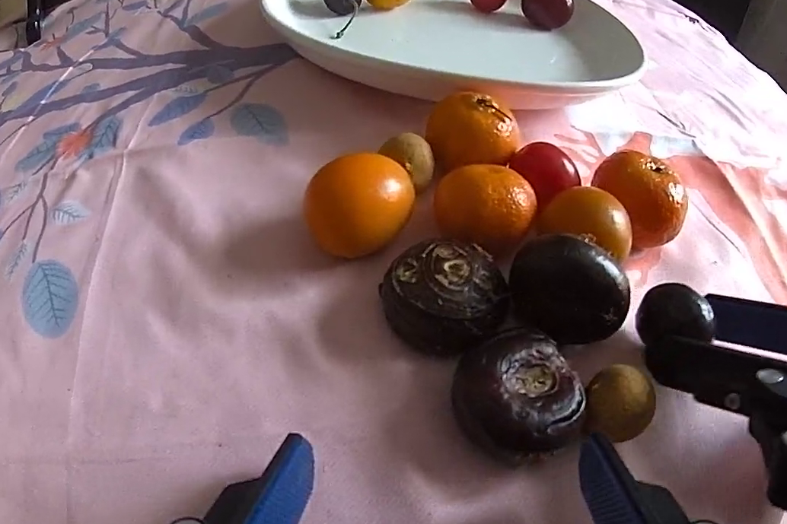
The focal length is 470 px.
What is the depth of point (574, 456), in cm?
13.7
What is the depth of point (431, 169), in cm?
18.1
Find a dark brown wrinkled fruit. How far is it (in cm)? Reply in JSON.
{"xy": [518, 399], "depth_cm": 12.8}
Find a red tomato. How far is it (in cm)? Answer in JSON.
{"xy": [543, 166], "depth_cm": 17.8}
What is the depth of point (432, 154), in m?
0.187
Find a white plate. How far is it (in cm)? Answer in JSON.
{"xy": [429, 49], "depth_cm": 25.6}
